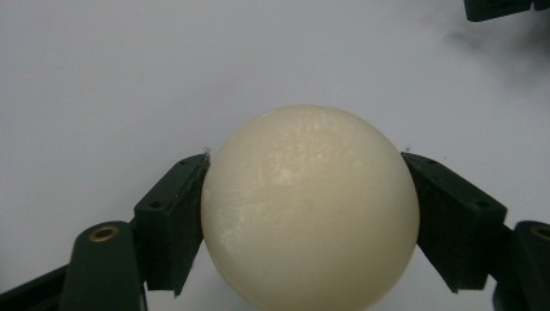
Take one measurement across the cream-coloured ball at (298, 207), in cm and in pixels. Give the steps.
Physical span ≈ 6.2 cm
Edge pixels: (201, 207), (418, 207)
Span in pixels = 418 - 201 = 217 px
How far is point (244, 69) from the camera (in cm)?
21.6
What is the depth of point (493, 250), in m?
0.067
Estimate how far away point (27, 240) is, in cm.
16.0
